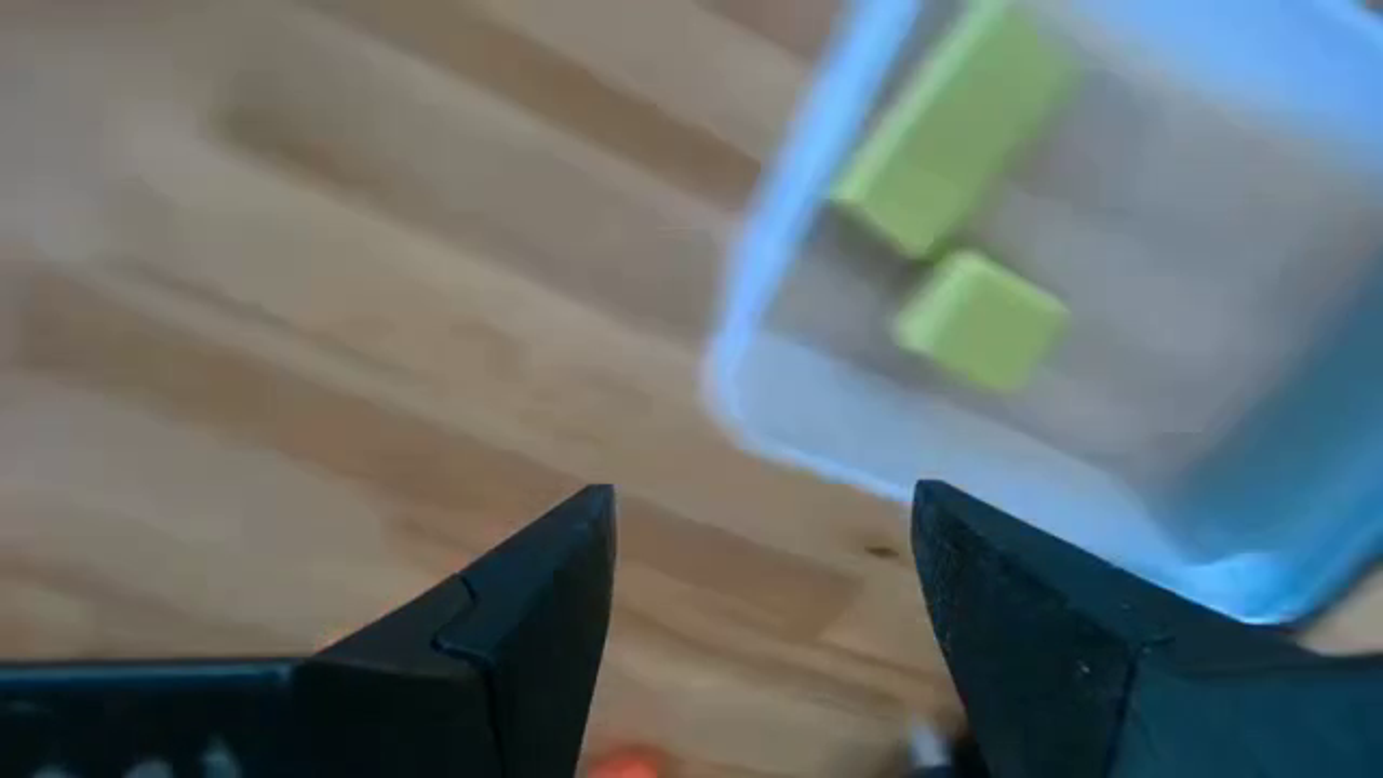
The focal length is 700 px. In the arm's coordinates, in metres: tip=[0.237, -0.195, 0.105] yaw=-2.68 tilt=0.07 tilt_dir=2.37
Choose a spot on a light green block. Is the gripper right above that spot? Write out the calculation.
Light green block: at (977, 320)
Going straight down, the gripper lands at: (730, 293)
Gap right in the image ≈ 0.067 m
Gap up in the image ≈ 0.000 m
Image right, in the arm's axes = (cos(yaw), sin(yaw)) = (cos(-2.68), sin(-2.68)) = (-0.895, -0.445)
Image up, in the arm's axes = (-sin(yaw), cos(yaw)) = (0.445, -0.895)
Move = gap right × image right + gap up × image up = 0.067 × (-0.895, -0.445) + 0.000 × (0.445, -0.895) = (-0.060, -0.030) m
New position = tip + move = (0.237, -0.195) + (-0.060, -0.030) = (0.177, -0.225) m
Length of the move = √((-0.060)² + (-0.030)²) = 0.067 m
Lined up (within 0.02 m)? 0.067 ≥ 0.02, so no
